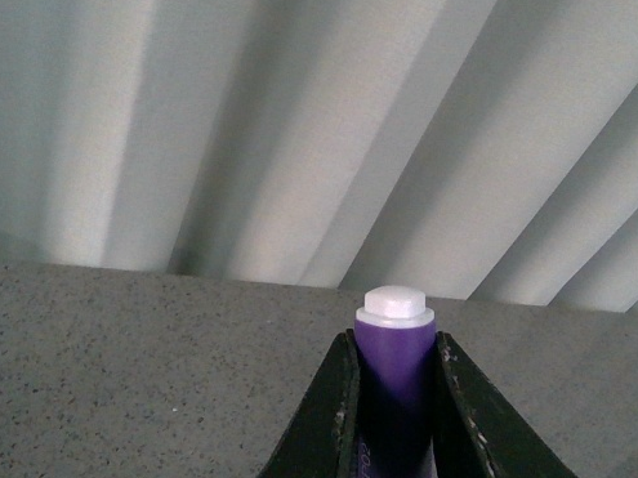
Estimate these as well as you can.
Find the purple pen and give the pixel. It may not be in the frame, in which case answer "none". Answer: (395, 369)
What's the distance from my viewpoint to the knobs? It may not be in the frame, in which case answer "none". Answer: none
